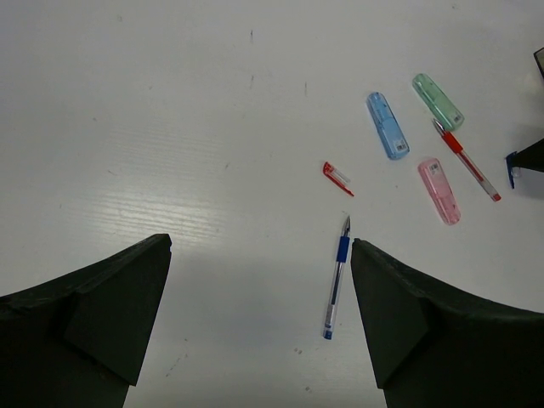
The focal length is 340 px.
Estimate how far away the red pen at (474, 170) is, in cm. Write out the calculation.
Actual size ≈ 13.6 cm
Endpoints: (433, 119), (498, 200)
Size in the image = √((498 − 433)² + (200 − 119)²) = 104 px
Depth = focal length × actual size ÷ size in the image = 340 × 13.6 ÷ 104 = 44.5 cm
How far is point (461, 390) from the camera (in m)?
0.066
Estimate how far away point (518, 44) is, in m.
0.479
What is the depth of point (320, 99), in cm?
39.4
